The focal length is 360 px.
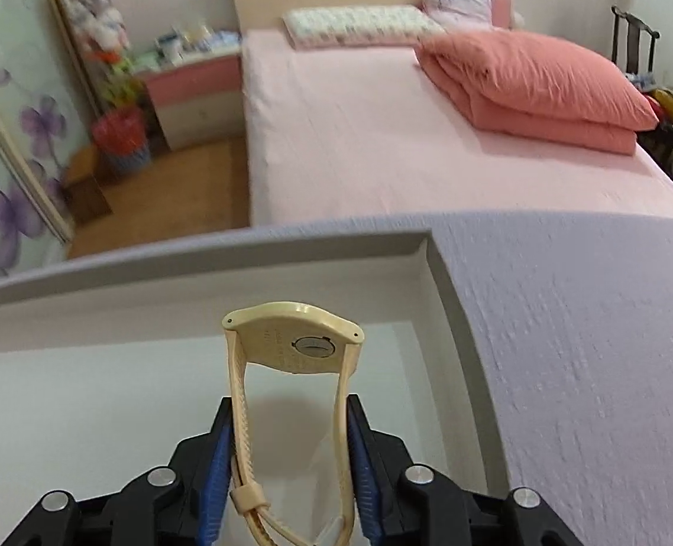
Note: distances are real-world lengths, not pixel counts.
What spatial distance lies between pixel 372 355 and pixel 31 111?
1.681 m

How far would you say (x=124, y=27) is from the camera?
1292 millimetres

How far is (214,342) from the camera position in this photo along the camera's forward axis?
151 mm

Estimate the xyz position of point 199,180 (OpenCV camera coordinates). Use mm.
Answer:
(-576, -412, 1463)

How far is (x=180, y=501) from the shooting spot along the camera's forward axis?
0.062 metres

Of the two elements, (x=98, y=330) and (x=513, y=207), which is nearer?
(x=98, y=330)

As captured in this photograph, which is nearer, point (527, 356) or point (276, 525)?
point (276, 525)

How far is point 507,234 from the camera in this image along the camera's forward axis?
0.199m

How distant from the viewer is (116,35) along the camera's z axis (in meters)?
1.233

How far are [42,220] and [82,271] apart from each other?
144.6 cm

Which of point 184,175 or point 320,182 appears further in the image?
point 184,175

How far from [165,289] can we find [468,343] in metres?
0.138

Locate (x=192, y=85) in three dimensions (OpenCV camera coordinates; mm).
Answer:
(-621, -882, 1421)

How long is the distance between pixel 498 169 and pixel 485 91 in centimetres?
22.3

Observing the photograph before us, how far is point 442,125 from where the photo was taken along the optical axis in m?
0.886

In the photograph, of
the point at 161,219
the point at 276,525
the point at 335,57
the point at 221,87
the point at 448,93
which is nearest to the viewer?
the point at 276,525

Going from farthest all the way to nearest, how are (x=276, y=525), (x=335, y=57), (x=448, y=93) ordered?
1. (x=335, y=57)
2. (x=448, y=93)
3. (x=276, y=525)

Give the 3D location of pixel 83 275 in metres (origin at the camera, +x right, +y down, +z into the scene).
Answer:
(-0.129, -0.002, 0.156)

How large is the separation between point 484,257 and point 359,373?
0.318 ft

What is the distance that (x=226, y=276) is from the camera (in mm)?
167

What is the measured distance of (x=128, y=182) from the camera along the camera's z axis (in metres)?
1.498

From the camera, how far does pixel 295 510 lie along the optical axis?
0.110 metres

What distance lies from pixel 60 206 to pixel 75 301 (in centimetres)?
152.6
